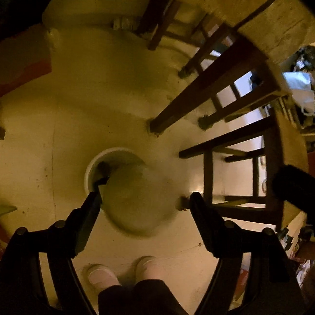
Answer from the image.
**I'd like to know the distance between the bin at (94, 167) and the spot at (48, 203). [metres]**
I'd say 0.26 metres.

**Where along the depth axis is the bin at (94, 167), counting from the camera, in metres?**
Somewhere near 0.37 metres.

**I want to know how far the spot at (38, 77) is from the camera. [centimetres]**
About 44 centimetres from the camera.

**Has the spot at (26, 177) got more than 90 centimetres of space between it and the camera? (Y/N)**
N.

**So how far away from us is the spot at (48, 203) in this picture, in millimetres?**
About 409 millimetres from the camera.

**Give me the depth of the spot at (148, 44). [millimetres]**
The spot at (148, 44) sits about 687 millimetres away.

